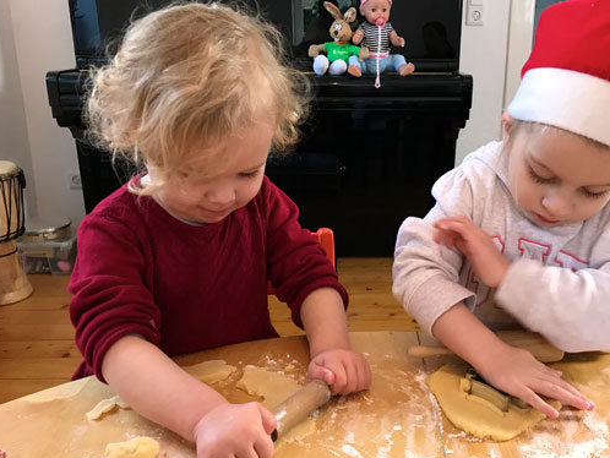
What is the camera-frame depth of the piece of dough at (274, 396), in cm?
81.3
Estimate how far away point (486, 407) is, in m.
0.760
